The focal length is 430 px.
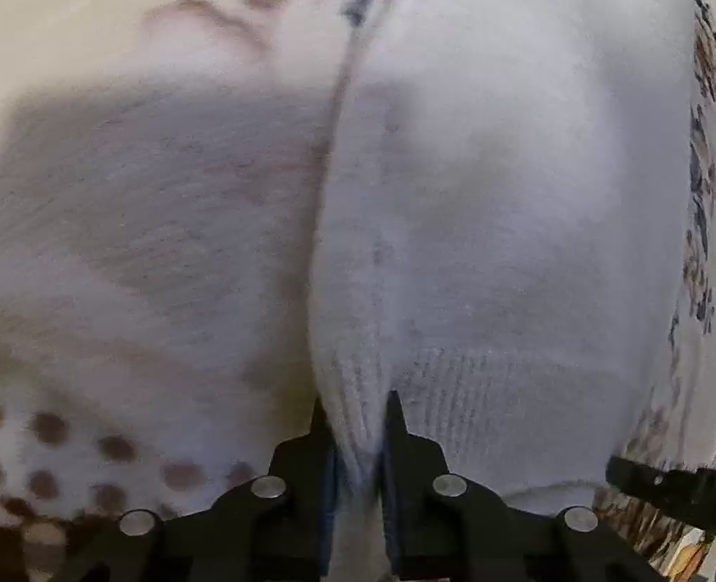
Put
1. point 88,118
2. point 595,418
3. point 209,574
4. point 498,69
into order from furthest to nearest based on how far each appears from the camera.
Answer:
point 595,418
point 498,69
point 88,118
point 209,574

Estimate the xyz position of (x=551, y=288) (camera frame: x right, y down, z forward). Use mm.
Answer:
(77, -1, 157)

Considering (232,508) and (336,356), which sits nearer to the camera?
(232,508)

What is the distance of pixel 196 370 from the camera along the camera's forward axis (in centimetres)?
10.8

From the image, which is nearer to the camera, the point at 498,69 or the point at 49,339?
the point at 49,339

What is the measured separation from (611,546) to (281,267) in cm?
10.3

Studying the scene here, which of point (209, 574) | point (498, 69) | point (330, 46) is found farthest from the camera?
point (498, 69)

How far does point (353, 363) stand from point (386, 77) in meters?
0.086

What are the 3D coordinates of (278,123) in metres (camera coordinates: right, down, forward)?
(-0.022, -0.046, 0.109)

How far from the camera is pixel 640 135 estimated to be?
18.9 cm

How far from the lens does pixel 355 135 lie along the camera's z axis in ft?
0.386

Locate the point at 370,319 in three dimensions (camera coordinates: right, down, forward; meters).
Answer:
(0.004, 0.008, 0.117)

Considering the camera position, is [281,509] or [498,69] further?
[498,69]

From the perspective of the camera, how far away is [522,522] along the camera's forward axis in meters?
0.068

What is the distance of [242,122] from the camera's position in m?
0.105

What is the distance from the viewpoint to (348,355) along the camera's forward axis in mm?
110

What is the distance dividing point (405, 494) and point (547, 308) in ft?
0.356

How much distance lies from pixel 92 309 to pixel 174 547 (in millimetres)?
63

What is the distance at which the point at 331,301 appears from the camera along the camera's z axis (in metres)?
0.113

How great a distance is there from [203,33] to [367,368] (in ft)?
0.337

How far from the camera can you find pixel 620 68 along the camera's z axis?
17.7 cm

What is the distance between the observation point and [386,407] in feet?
0.368

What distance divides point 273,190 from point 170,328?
46 mm
